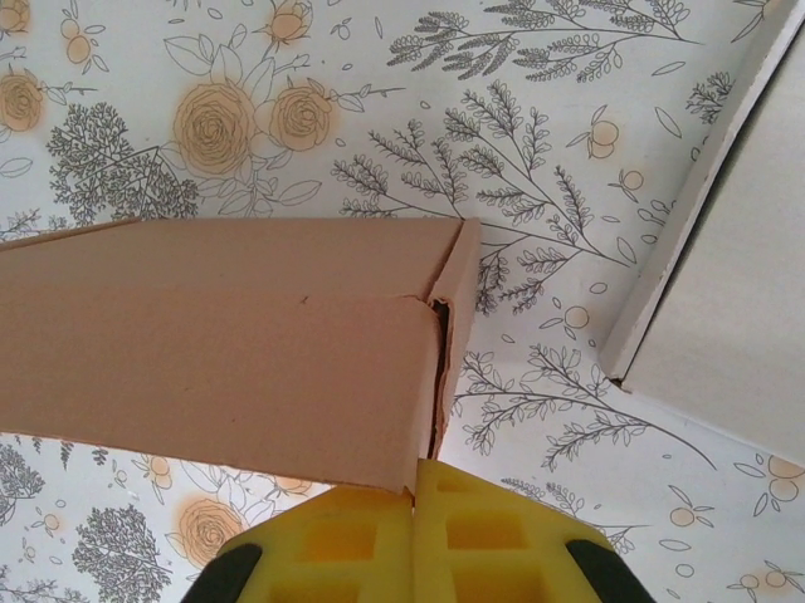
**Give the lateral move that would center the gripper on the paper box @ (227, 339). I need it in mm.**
35 left

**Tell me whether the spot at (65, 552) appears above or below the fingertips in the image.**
below

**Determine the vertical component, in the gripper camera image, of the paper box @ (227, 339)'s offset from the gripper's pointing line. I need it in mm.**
25 up

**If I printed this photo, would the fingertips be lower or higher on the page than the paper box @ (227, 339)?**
lower

